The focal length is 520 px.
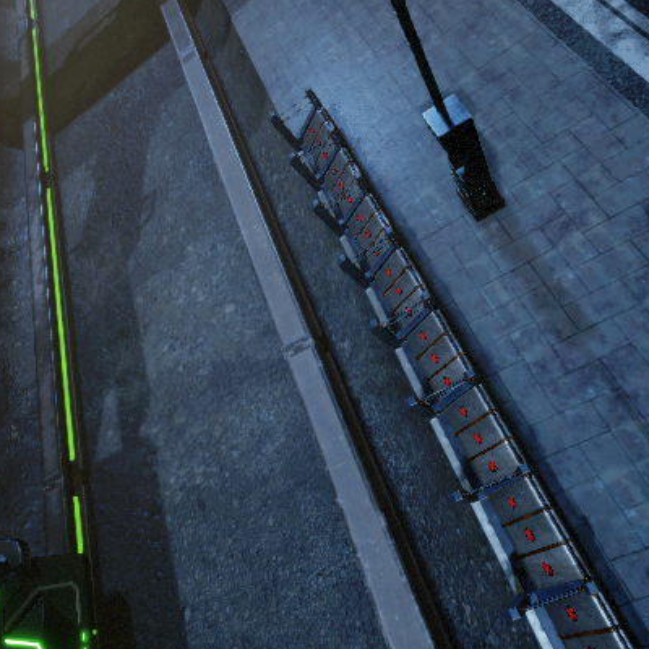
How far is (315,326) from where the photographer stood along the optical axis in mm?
10530

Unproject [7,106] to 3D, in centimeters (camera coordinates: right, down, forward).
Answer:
(-1257, -861, 1833)

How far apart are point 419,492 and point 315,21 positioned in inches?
407

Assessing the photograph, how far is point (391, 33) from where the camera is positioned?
10.6 m

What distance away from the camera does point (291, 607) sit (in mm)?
9575

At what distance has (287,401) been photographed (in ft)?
34.8

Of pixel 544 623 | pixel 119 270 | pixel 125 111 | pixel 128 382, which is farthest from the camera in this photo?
pixel 125 111

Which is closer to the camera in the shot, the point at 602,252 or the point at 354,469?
the point at 602,252

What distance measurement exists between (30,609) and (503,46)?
12.9 meters

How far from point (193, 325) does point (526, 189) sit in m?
7.59

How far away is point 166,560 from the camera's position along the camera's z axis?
425 inches

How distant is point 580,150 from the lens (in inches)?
330

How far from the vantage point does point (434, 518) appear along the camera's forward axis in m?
8.79

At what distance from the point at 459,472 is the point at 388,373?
2.06 m

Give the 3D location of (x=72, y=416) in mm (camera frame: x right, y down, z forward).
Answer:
(-6315, 2240, 12686)

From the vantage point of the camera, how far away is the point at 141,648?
10.5 metres

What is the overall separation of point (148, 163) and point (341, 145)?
7.87 metres

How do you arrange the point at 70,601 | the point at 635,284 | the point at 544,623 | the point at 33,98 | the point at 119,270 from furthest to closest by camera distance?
the point at 33,98 → the point at 119,270 → the point at 70,601 → the point at 635,284 → the point at 544,623

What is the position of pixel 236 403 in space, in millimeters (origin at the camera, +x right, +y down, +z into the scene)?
(-1912, 1594, 11075)

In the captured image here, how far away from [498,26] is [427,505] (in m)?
8.60

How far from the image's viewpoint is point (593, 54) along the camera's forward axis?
28.5ft

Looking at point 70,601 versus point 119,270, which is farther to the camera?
point 119,270

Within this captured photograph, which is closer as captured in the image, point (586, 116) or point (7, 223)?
point (586, 116)
